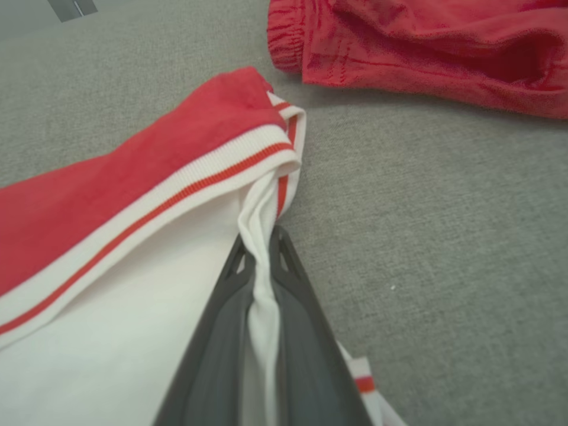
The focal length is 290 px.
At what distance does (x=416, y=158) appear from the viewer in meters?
0.131

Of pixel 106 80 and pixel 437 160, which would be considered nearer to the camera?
pixel 437 160

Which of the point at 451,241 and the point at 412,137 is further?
the point at 412,137

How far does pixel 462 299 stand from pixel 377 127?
0.260 ft

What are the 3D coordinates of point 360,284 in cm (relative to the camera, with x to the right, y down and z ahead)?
(2.6, 2.5, 10.5)

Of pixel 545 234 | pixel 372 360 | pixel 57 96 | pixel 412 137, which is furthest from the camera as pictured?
pixel 57 96

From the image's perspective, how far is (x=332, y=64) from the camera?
0.134 m

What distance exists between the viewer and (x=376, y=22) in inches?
4.76

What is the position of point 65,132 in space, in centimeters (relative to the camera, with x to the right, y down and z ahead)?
(-12.1, -4.5, 14.8)

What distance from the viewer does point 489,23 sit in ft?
0.393

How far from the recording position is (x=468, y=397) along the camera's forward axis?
0.298ft

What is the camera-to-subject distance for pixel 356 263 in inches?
4.28

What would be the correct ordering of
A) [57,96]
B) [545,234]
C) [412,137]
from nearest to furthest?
[545,234] < [412,137] < [57,96]

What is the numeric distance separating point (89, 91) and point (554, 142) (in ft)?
0.800

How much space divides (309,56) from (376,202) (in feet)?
0.235

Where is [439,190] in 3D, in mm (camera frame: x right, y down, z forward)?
(61, -9, 123)

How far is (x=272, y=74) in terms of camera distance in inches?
6.45

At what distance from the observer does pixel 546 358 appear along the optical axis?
0.314ft

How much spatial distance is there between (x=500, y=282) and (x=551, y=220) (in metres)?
0.036

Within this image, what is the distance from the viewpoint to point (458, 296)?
0.104 meters

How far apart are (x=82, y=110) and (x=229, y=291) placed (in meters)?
0.154

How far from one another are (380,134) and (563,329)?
0.094m
